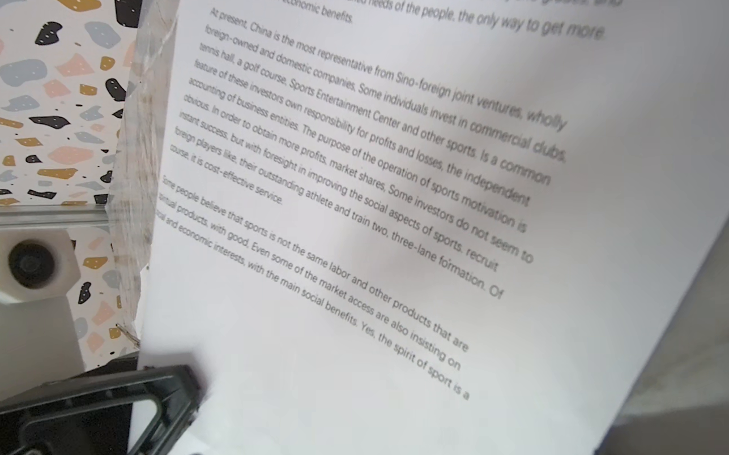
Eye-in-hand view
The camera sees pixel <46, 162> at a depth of 0.700 m.
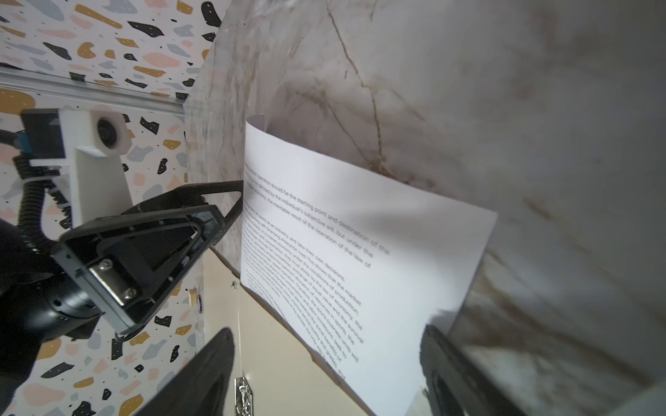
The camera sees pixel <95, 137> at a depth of 0.161 m.
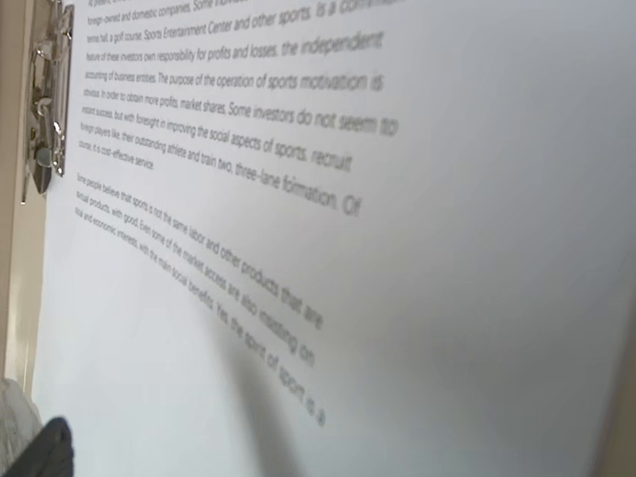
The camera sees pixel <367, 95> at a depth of 0.084 m.
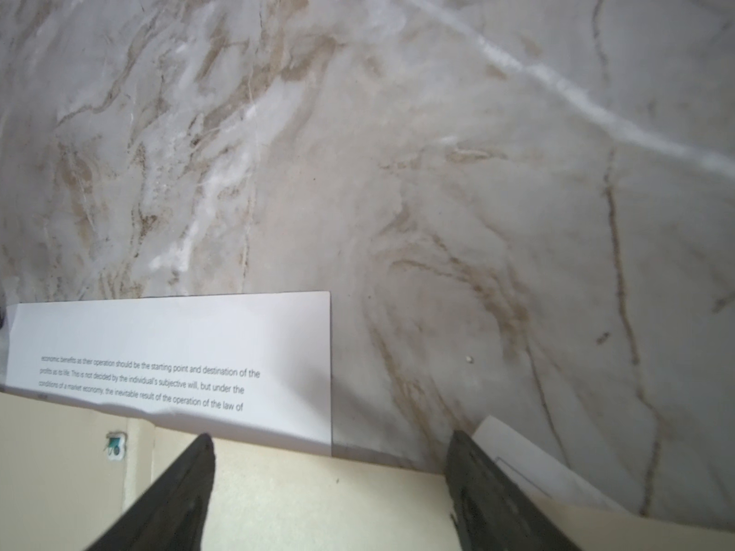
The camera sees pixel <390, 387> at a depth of 0.108 m.
